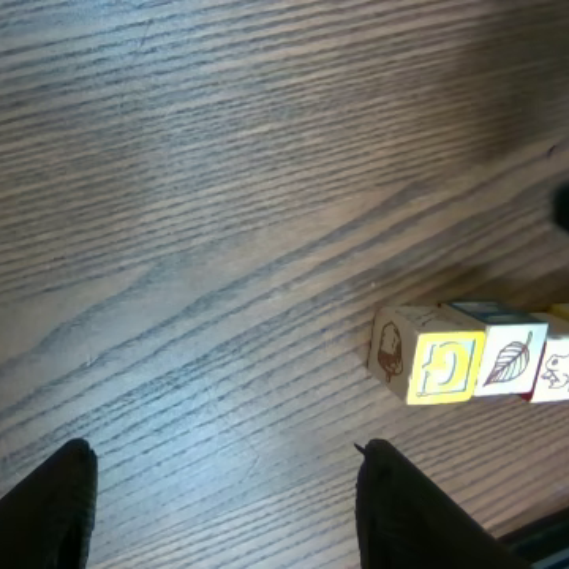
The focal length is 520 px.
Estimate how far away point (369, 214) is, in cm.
20.1
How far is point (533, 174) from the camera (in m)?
0.214
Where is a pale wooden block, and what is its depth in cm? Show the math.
Location: (427, 348)
Edge pixels: (372, 348), (480, 363)
Size in the image = sqrt((480 - 372)^2 + (363 - 348)^2) = 109 px
Physical size: about 4.1 cm
Depth = focal length * physical size / size in the image = 520 * 4.1 / 109 = 19.6 cm
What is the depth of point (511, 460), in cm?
26.1
